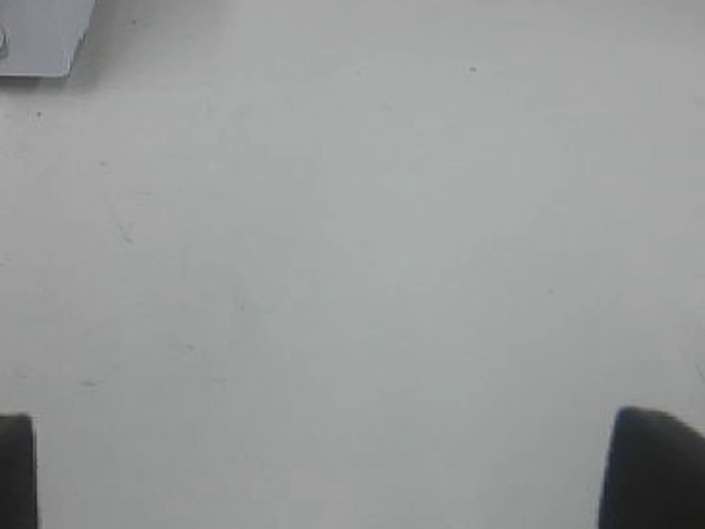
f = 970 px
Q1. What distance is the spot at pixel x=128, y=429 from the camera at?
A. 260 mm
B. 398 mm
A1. B

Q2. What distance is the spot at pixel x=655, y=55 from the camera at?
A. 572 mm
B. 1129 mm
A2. A

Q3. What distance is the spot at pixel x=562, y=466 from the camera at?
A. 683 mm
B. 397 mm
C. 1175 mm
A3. B

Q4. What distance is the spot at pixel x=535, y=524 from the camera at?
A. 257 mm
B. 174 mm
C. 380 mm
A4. C

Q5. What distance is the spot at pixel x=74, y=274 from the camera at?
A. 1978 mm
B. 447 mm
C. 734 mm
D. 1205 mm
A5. B

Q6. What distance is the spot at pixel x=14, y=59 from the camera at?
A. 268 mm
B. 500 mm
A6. B

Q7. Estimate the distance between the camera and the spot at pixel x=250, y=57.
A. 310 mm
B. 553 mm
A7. B

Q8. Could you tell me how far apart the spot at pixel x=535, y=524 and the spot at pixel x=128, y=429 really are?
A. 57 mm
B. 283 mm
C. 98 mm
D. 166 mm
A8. D

